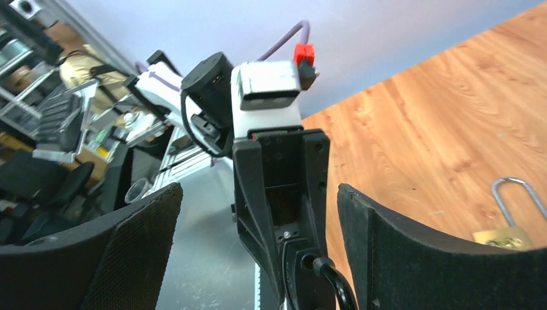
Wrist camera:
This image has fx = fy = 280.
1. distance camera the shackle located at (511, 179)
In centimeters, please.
41.2 cm
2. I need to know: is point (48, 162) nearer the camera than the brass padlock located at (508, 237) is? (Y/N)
N
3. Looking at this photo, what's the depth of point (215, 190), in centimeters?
80.3 cm
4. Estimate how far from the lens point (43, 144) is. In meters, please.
0.687 m
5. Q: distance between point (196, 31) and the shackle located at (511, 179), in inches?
26.9 in
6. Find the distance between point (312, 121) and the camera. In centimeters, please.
76.3 cm
